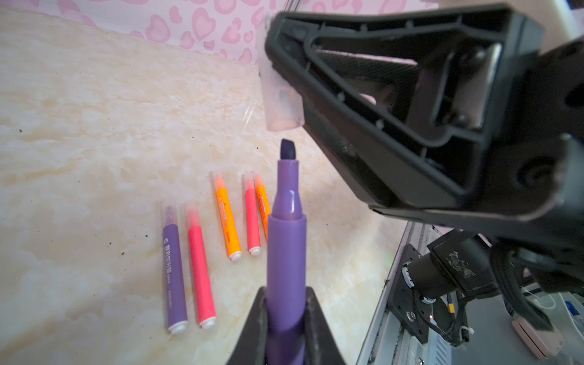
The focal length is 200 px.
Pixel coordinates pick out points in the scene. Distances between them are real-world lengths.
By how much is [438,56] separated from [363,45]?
0.090 feet

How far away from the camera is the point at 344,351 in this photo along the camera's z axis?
9.78 inches

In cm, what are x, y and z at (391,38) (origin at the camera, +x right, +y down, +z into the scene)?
(3.7, -4.7, 7.1)

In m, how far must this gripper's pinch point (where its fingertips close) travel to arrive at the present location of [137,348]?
0.157

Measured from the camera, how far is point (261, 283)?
9.81 inches

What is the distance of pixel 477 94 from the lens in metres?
0.064

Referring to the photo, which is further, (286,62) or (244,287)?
(244,287)

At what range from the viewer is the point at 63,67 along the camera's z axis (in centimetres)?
30.7

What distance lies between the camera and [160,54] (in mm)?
471

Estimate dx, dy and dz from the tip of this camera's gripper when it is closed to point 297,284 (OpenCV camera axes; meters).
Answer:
(0.005, -0.019, -0.025)

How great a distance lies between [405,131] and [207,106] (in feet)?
1.444

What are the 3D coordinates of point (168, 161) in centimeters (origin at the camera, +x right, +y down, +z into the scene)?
(-16.6, -2.9, 29.5)

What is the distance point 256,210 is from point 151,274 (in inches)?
5.68

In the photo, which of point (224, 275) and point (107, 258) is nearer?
point (107, 258)

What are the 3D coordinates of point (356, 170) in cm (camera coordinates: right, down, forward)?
(3.2, -0.5, 9.0)

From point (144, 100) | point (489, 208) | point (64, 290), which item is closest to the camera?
point (489, 208)

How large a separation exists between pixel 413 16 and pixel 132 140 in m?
0.336

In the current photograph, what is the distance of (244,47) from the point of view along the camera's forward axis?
71.6cm

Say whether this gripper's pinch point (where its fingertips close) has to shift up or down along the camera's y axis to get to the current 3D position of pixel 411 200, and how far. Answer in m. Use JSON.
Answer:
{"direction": "up", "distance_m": 0.045}

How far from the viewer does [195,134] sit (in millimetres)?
359

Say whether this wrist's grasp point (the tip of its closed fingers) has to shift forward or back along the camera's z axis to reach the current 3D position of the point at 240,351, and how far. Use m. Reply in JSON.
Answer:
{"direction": "back", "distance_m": 0.040}

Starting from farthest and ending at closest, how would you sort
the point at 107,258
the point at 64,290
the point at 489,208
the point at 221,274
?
the point at 221,274, the point at 107,258, the point at 64,290, the point at 489,208

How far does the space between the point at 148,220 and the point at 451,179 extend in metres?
0.269

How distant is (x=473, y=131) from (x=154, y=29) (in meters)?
0.684

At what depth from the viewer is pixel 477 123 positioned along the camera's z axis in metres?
0.061

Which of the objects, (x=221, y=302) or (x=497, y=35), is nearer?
(x=497, y=35)

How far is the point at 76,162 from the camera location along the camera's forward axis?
23.1 centimetres
